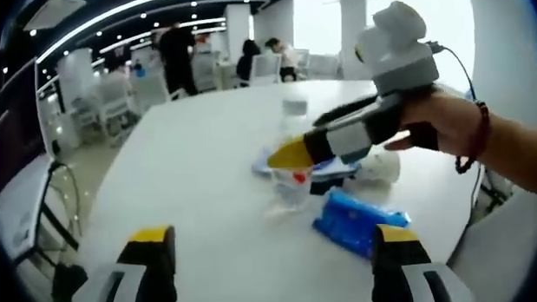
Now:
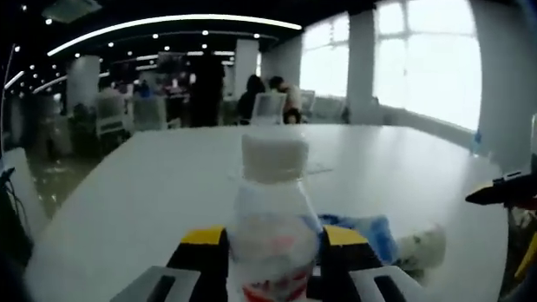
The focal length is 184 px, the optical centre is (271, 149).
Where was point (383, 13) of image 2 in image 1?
out of view
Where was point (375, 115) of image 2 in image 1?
[369, 70]
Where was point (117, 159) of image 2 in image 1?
[141, 131]
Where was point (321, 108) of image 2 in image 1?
[316, 65]
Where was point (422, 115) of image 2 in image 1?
hidden
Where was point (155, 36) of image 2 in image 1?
[143, 15]
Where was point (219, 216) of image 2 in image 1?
[240, 153]
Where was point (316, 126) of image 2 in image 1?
[312, 82]
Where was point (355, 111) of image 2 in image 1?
[349, 66]
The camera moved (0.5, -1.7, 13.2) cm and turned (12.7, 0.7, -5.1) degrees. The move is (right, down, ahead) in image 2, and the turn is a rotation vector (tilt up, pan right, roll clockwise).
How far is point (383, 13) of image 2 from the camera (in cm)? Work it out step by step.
Same point in image 1: out of view, so can't triangulate
Estimated depth ≈ 182.3 cm
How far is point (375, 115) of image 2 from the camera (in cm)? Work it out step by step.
Same point in image 1: (369, 70)
Lens distortion: too large to triangulate
Estimated depth ≈ 143.8 cm
